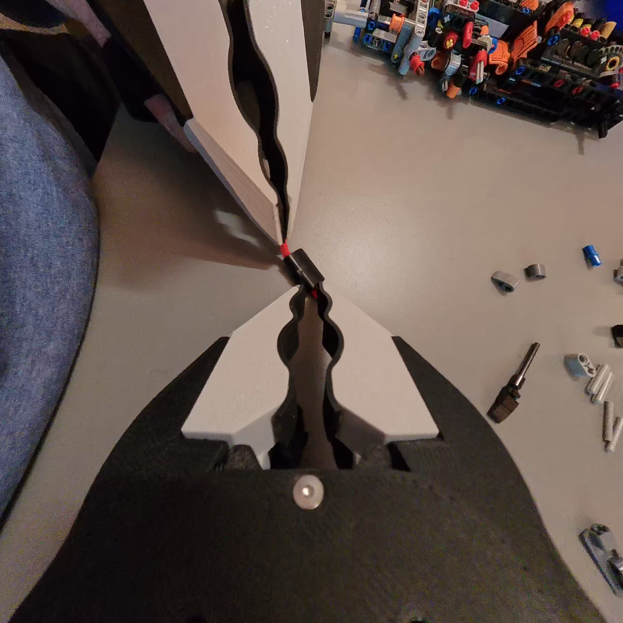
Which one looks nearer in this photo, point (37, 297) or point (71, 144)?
point (37, 297)

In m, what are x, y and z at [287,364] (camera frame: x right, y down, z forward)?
(-0.013, 0.029, 0.144)

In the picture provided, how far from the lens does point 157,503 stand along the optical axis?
0.156 ft

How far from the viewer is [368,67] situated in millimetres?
202

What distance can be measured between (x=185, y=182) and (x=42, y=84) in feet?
0.601

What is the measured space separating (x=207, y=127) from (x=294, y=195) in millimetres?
47

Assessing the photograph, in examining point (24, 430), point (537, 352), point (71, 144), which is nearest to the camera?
point (24, 430)

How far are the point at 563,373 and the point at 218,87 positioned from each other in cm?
24.4

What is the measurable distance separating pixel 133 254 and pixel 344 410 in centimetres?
14.7

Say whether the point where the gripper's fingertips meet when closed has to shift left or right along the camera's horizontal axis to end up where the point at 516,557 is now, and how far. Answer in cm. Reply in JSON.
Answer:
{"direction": "right", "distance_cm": 3.2}

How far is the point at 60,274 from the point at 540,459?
277 millimetres

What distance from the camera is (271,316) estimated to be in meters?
0.105

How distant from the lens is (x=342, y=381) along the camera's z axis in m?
0.077

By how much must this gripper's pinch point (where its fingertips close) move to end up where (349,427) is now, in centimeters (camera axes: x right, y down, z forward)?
(1.0, 4.6, -8.2)

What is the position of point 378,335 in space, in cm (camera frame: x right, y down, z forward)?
(2.4, 0.9, 9.5)

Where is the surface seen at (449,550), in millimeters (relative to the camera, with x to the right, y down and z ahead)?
(23, 39, 43)

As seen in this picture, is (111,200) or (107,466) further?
(111,200)

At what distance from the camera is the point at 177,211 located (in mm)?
157

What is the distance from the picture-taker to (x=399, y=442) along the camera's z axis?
63mm

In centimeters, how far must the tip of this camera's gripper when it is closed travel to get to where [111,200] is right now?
12.8

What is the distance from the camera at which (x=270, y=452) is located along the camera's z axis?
0.135 meters

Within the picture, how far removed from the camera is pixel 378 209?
17.7 centimetres

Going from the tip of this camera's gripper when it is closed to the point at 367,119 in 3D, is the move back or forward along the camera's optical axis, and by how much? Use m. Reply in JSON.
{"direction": "forward", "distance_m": 0.039}

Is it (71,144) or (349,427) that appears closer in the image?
(349,427)

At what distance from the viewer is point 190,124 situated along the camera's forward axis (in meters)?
0.099

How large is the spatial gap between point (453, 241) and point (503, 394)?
102mm

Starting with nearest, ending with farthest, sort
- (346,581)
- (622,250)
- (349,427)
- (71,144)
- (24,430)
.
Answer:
1. (346,581)
2. (349,427)
3. (24,430)
4. (71,144)
5. (622,250)
